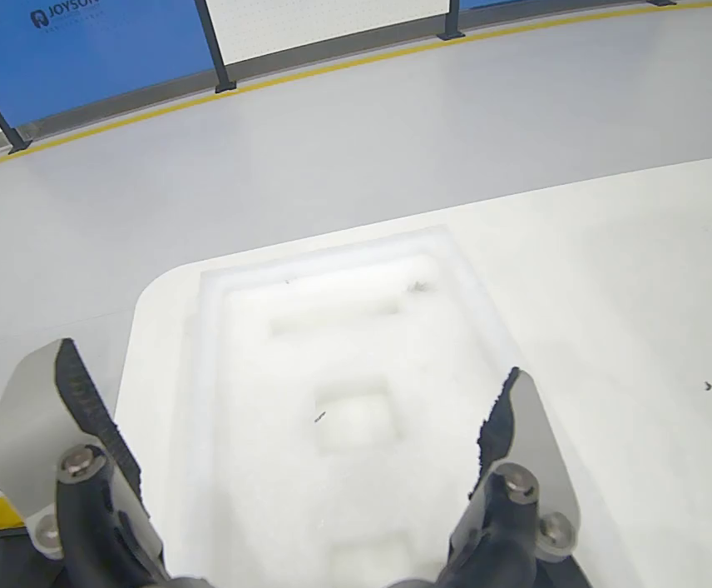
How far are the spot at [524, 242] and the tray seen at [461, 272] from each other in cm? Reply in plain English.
Roughly 6.8 centimetres.
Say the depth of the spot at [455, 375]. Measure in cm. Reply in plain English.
It's roughly 24.3 centimetres from the lens.
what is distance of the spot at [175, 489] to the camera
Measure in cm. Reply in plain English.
That's 19.3 centimetres.
